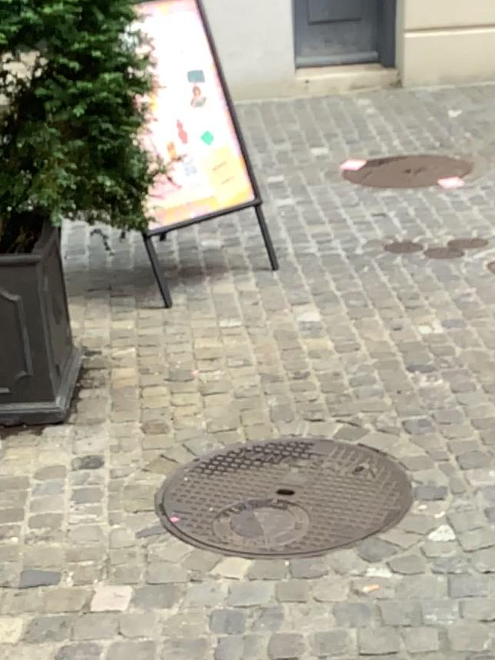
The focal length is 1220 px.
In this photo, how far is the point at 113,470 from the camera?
3.60m

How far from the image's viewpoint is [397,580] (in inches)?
116

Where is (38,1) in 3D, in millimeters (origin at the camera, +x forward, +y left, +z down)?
(3612, 577, -905)

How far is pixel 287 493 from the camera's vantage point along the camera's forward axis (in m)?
3.39

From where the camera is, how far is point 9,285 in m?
3.82

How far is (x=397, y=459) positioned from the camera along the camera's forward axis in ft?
11.7

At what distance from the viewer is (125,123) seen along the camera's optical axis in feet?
12.5

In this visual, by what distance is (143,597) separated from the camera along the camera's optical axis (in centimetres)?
294

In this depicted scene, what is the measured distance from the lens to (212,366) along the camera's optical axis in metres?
4.31

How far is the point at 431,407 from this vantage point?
12.7ft
